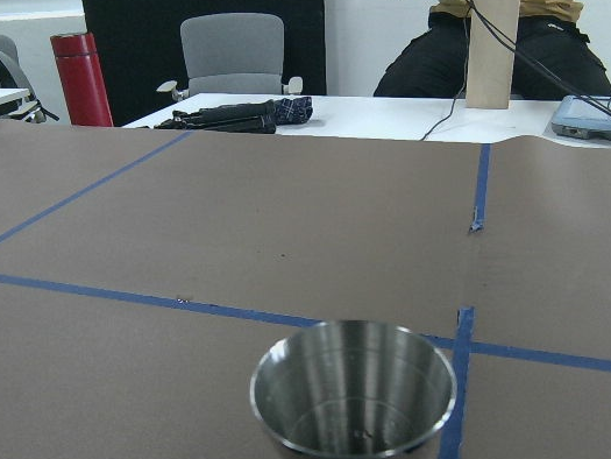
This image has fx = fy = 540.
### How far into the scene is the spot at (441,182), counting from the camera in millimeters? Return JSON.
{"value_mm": 553}

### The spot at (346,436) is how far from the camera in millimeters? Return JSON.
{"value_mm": 152}

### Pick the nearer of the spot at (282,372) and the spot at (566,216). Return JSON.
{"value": "spot at (282,372)"}

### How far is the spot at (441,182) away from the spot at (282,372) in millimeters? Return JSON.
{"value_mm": 445}

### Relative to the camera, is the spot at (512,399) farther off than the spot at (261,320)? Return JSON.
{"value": false}

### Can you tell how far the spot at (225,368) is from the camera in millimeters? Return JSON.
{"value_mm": 311}

